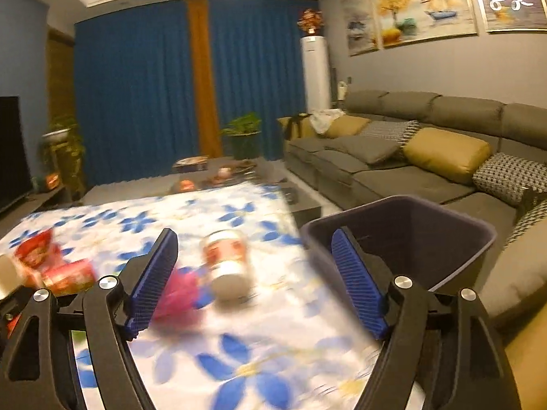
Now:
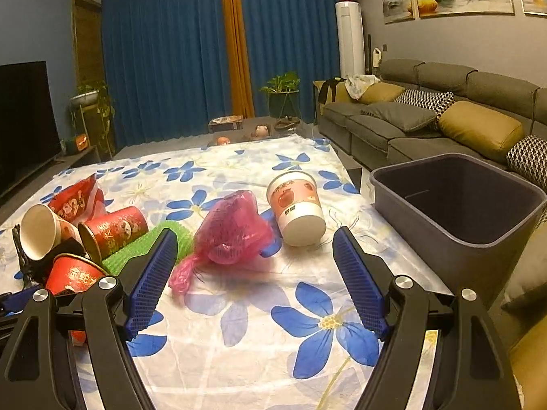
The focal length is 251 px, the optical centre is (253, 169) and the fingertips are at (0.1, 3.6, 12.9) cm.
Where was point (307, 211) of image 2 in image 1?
[231, 269]
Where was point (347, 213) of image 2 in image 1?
[279, 266]
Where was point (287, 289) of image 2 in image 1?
[213, 339]
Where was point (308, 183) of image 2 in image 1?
[236, 241]
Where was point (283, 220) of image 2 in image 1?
[209, 277]
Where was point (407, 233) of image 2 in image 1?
[338, 283]
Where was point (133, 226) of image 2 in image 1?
[86, 277]
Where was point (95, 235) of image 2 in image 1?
[51, 285]
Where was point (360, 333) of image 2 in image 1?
[276, 380]
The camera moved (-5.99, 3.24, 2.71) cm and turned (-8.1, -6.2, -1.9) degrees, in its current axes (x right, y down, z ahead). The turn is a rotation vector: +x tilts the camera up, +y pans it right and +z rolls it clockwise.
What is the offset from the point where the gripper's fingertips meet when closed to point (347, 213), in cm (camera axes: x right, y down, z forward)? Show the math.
Match in image 1: (279, 266)
Lens distortion: too large to triangulate
Depth by eye ~ 34.4 cm
Right of the camera ~ 13.7 cm
Down from the camera ~ 6.3 cm
Offset = (right, down, depth) - fingertips = (13.7, 6.3, 34.4) - (0.1, 3.6, 12.9) = (13.6, 2.7, 21.5) cm
Between the fingers? no
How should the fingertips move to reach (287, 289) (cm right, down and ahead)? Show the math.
Match in image 1: (213, 339)
Lens distortion: too large to triangulate
Depth by eye ~ 23.4 cm
Right of the camera ~ 3.4 cm
Down from the camera ~ 12.3 cm
Offset = (right, down, depth) - fingertips = (3.4, 12.3, 23.4) - (0.1, 3.6, 12.9) = (3.3, 8.7, 10.5) cm
Between the fingers? no
